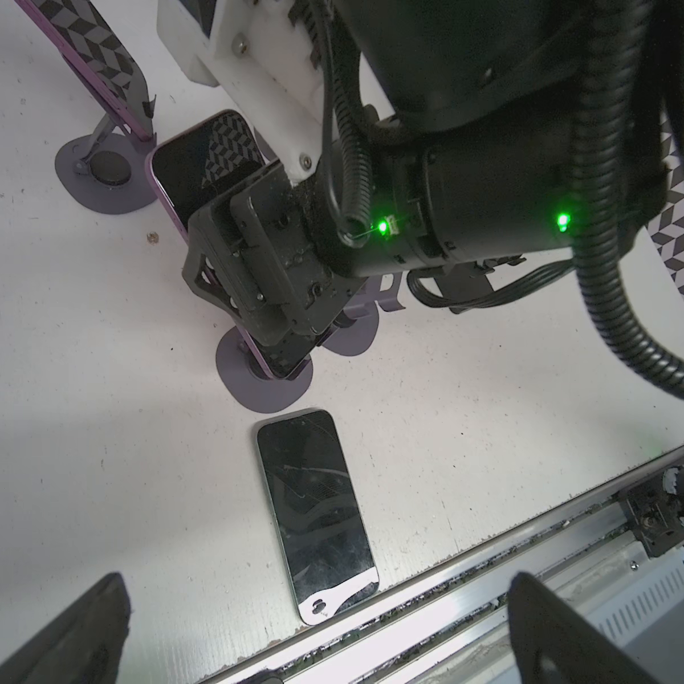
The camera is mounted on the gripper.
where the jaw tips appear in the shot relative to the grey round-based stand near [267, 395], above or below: below
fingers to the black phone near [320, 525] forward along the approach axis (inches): 6
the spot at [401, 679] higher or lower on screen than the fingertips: lower
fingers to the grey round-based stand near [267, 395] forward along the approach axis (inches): 9
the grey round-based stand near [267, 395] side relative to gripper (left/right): left
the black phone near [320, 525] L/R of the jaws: right
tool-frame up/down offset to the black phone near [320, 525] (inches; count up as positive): -6
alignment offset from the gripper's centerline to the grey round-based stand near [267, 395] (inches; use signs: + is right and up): (-1, -3)
